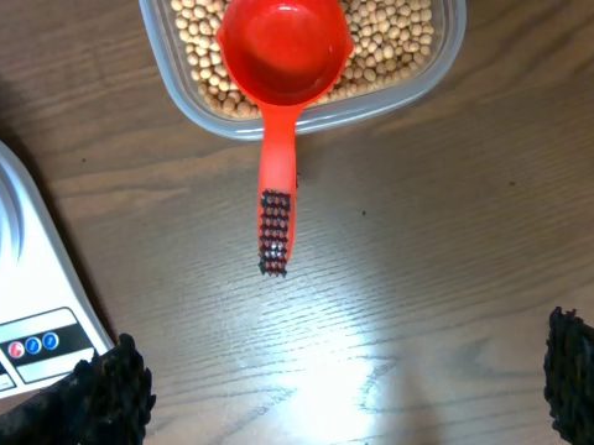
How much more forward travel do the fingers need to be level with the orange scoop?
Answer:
16.2 cm
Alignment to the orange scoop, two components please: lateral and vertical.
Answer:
2.6 cm left, 6.8 cm up
